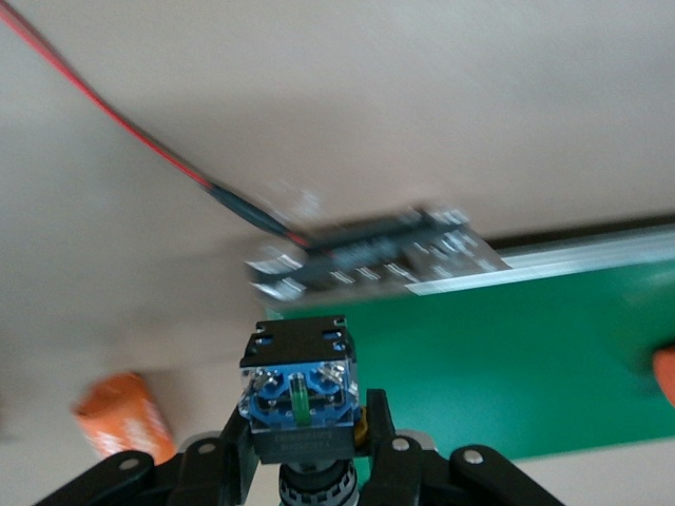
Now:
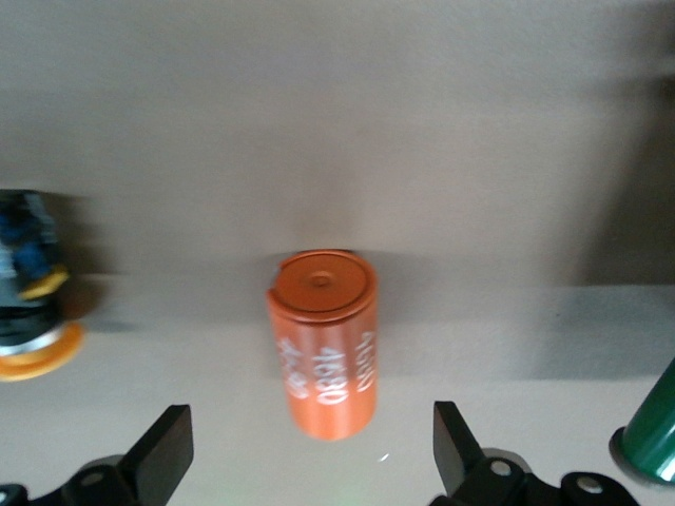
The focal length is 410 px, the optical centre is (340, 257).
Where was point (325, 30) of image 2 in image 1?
[80, 273]
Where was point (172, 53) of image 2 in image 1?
[9, 293]
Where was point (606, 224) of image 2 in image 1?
hidden
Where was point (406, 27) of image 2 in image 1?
[119, 266]
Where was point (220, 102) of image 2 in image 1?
[40, 310]
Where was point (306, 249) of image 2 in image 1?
[113, 374]
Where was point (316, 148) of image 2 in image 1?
[97, 323]
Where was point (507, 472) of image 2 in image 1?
on the gripper
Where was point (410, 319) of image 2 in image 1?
[195, 406]
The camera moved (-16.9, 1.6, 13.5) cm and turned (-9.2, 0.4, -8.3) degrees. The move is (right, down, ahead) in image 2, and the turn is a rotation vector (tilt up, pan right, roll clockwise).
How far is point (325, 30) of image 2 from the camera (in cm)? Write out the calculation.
In image 1: (80, 273)
Lens distortion: small
Without the rotation = (80, 273) rotated by (9.2, -0.4, 8.3) degrees = (77, 168)
Disparity in x = 77 - 325 = -248 px
Pixels from centre = 77 - 340 = -263 px
Depth = (focal length * move right - pixels from centre * move ahead) / disparity = (410 * (-16.9) - (-263) * 13.5) / (-248) = (-6929 - (-3550.5)) / (-248) = -3378.5 / (-248) = 13.6 cm
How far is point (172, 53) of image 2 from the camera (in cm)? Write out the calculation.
In image 1: (9, 293)
Lens distortion: small
Without the rotation = (9, 293) rotated by (9.2, -0.4, 8.3) degrees = (5, 178)
Disparity in x = 5 - 172 = -167 px
Pixels from centre = 5 - 340 = -335 px
Depth = (focal length * move right - pixels from centre * move ahead) / disparity = (410 * (-16.9) - (-335) * 13.5) / (-167) = (-6929 - (-4522.5)) / (-167) = -2406.5 / (-167) = 14.4 cm
